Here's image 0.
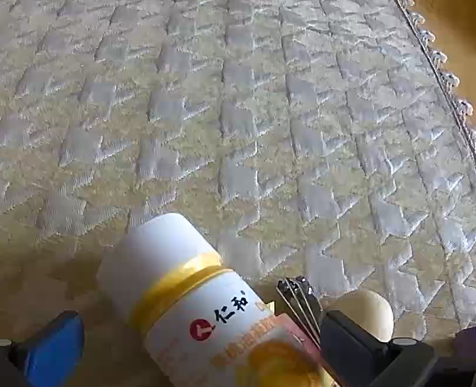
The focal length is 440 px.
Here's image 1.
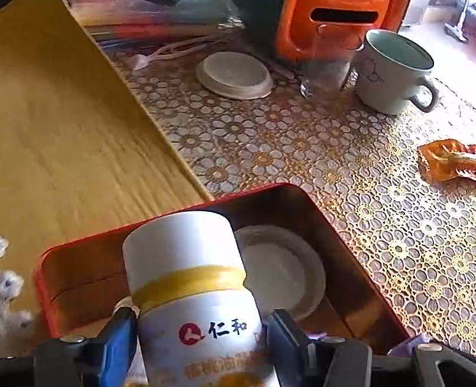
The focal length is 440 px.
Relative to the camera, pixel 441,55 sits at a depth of 1955 mm.
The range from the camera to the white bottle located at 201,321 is 127 mm.
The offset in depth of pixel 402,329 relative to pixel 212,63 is -243 mm.
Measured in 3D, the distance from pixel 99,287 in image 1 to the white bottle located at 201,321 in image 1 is 171 mm.
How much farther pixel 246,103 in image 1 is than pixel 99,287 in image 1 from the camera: 186 mm.
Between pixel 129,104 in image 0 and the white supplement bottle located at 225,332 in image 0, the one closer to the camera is the white supplement bottle located at 225,332 in image 0.
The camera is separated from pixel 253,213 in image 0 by 226 mm.
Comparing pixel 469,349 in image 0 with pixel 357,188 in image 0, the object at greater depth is pixel 357,188 in image 0.
